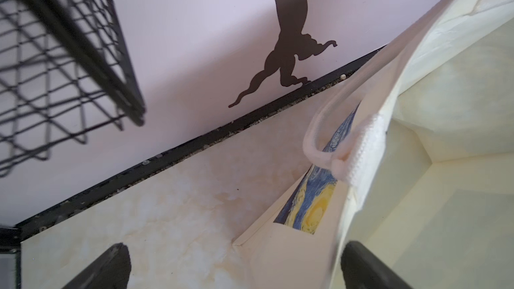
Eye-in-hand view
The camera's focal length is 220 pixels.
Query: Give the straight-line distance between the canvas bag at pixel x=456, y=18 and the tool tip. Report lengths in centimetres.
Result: About 17 centimetres.
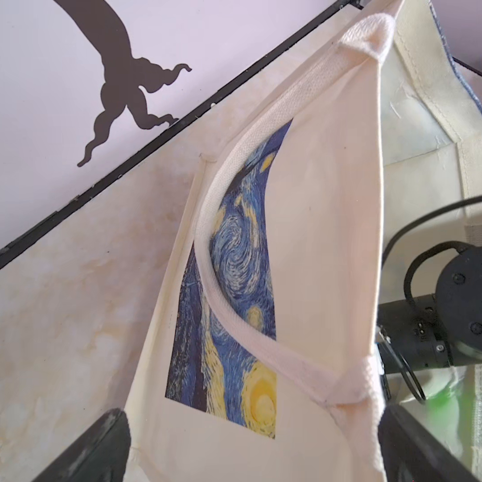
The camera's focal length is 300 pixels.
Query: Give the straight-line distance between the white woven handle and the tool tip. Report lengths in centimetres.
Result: About 18 centimetres.
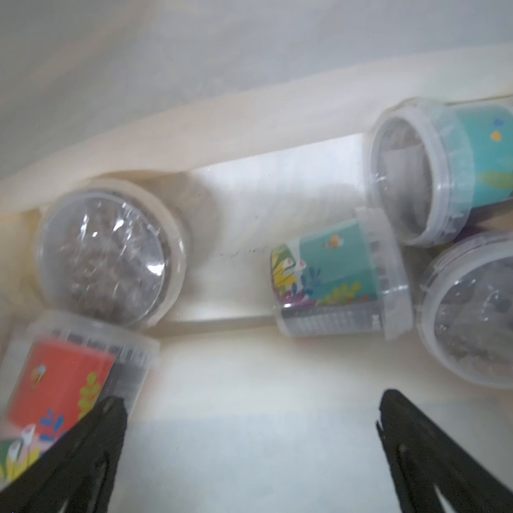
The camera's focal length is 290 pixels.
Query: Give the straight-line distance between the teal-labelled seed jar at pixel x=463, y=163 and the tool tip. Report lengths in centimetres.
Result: About 14 centimetres.
